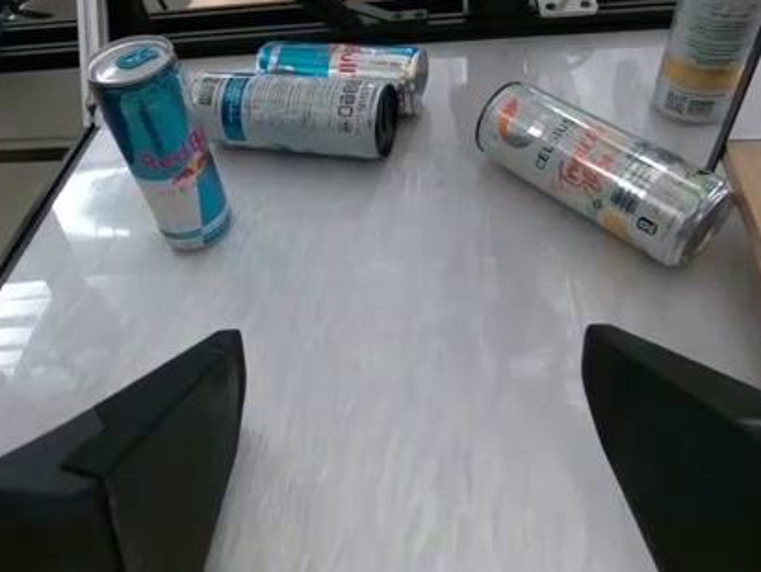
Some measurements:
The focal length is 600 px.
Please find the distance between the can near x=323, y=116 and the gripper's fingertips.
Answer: about 34.4cm
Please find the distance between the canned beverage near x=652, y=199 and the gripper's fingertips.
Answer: about 27.8cm
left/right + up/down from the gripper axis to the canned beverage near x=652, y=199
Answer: right: 15.5cm; down: 3.1cm
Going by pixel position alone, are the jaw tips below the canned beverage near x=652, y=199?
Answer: yes
